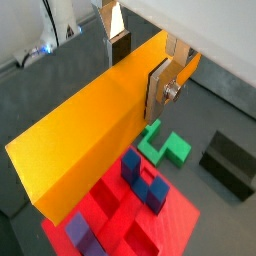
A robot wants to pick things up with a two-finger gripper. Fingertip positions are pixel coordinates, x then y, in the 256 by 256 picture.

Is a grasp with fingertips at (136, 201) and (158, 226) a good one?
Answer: No

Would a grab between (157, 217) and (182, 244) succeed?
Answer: No

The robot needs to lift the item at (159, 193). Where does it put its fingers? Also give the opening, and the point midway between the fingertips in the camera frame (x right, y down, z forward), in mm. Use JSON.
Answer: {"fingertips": [[146, 185], [168, 208]], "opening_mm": 53, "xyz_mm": [63, 101, 311]}

